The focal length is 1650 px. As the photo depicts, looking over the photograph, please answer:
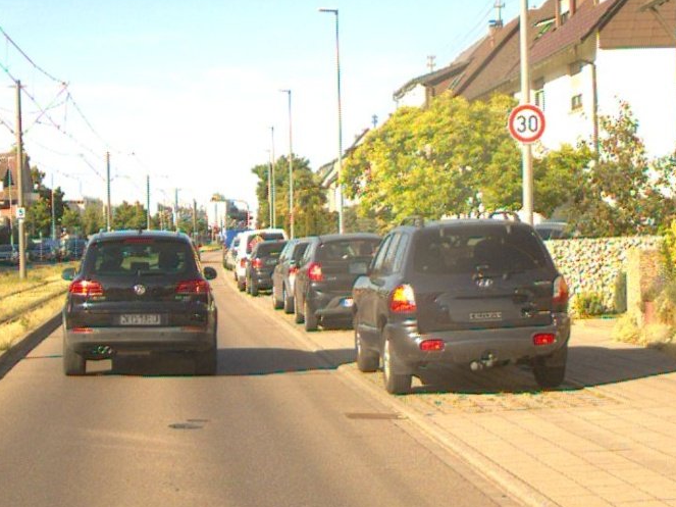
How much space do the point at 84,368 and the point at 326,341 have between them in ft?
22.3

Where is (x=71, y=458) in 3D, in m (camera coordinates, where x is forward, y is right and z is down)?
(12.16, -1.98, 1.45)

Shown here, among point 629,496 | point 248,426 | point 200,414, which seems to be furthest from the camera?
point 200,414

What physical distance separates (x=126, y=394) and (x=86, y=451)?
4.61m

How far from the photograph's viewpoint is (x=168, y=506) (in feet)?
32.5

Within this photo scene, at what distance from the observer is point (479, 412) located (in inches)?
591

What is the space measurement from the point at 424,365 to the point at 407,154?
31422 millimetres

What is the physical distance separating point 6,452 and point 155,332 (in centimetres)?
611

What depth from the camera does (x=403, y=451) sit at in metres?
12.8

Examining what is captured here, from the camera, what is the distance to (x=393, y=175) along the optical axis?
46601 mm

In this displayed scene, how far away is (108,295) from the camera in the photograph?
18.5m

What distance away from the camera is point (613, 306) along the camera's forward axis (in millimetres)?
26319

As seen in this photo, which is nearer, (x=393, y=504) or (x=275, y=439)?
(x=393, y=504)

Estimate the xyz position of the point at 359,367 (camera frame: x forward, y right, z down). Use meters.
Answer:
(20.36, 0.26, 1.33)

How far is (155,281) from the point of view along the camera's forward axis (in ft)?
60.6

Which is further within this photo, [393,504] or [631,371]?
[631,371]

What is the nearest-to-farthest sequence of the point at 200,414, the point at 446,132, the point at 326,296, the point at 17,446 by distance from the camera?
1. the point at 17,446
2. the point at 200,414
3. the point at 326,296
4. the point at 446,132

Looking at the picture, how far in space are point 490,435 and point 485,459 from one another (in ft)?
4.36

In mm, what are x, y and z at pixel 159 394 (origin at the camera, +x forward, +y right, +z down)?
(17167, -1870, 1405)

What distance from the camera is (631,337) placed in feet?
70.2

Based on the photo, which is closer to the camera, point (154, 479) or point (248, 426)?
point (154, 479)

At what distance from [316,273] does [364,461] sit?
15.0 m

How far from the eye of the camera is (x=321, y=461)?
12148 millimetres
